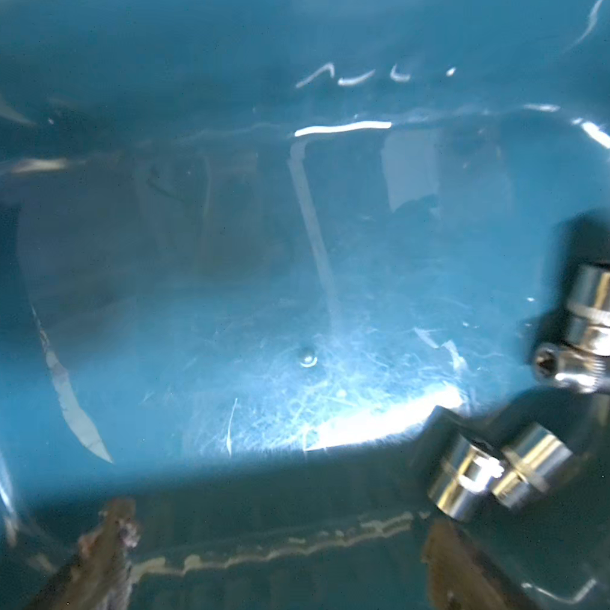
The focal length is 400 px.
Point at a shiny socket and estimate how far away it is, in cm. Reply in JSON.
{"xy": [469, 467], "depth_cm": 13.9}
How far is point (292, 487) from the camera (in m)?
0.147
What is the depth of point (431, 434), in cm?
14.7
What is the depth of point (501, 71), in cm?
11.3
